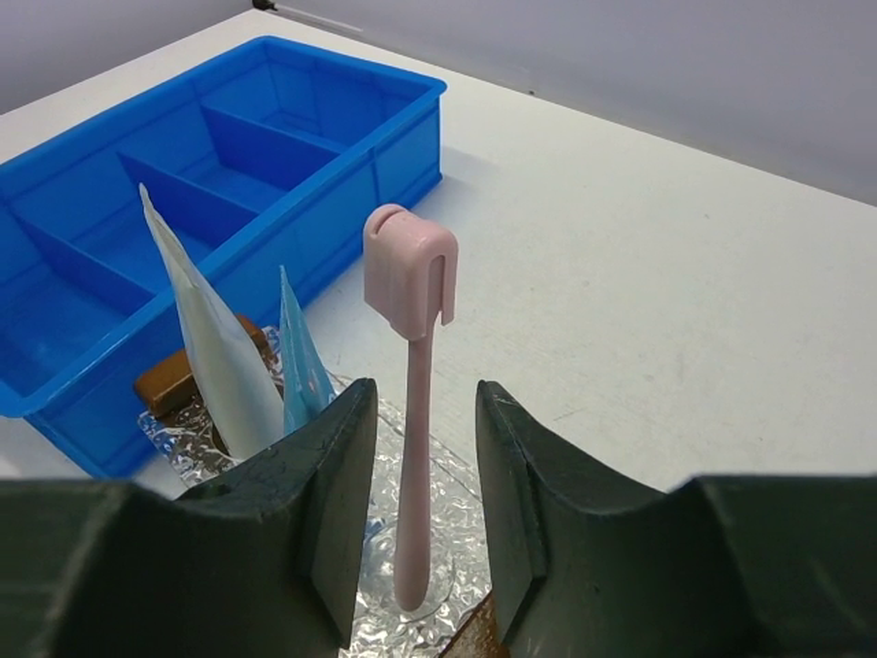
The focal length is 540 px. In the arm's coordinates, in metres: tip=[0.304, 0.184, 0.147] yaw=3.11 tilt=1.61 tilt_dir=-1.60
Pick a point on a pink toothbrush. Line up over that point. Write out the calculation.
Pink toothbrush: pixel (409, 250)
Spot straight below the gripper: (425, 395)
Error right in the image ≈ -0.002 m
Error up in the image ≈ 0.008 m
Image right, in the arm's axes = (cos(yaw), sin(yaw)) = (cos(3.11), sin(3.11)) = (-1.000, 0.032)
Image up, in the arm's axes = (-sin(yaw), cos(yaw)) = (-0.032, -1.000)
Move = error right * image right + error up * image up = -0.002 * (-1.000, 0.032) + 0.008 * (-0.032, -1.000) = (0.002, -0.008) m
Target = tip + move = (0.304, 0.184) + (0.002, -0.008) = (0.306, 0.176) m
Distance to move = sqrt(0.002^2 + (-0.008)^2) = 0.008 m
Lined up before moving (within 0.02 m)? 0.008 < 0.02, so yes
